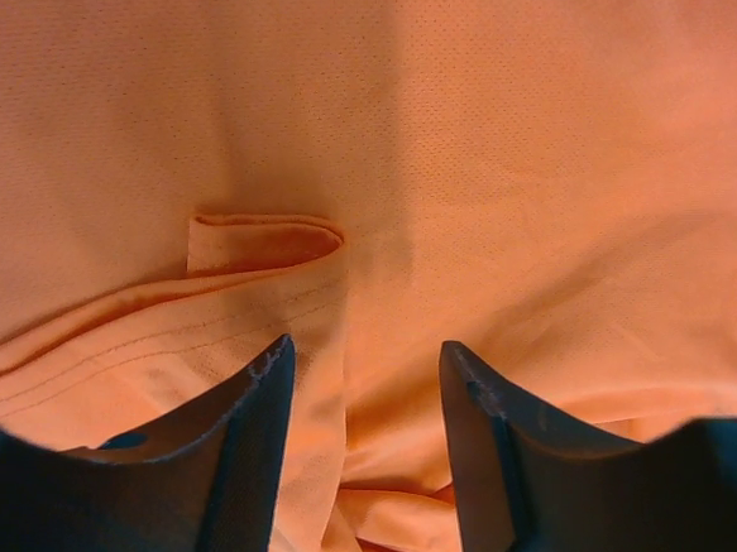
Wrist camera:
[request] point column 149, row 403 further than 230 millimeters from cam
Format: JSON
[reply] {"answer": false}
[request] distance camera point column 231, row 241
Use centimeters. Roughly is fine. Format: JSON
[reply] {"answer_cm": 15}
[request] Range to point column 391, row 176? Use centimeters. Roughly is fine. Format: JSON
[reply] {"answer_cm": 16}
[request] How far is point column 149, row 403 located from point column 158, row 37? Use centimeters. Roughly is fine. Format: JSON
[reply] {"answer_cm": 12}
